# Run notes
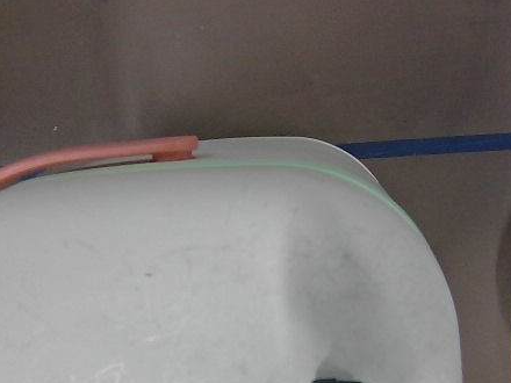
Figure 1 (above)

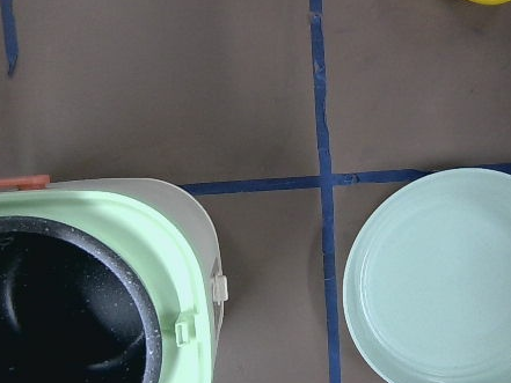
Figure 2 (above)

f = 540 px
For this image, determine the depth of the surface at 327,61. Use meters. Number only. 0.44
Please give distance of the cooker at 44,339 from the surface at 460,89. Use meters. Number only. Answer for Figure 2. 0.38
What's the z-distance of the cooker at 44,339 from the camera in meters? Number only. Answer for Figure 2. 0.39
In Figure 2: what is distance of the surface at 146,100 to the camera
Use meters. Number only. 0.45
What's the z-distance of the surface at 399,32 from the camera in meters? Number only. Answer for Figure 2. 0.43
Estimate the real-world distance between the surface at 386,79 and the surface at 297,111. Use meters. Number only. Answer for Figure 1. 0.06
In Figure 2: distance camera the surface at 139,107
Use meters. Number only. 0.45
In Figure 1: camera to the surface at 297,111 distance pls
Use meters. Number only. 0.32
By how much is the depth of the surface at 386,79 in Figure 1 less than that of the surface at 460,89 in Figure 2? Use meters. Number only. 0.12
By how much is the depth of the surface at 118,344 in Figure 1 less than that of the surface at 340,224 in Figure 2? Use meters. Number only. 0.29
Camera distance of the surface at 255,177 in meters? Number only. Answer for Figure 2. 0.45
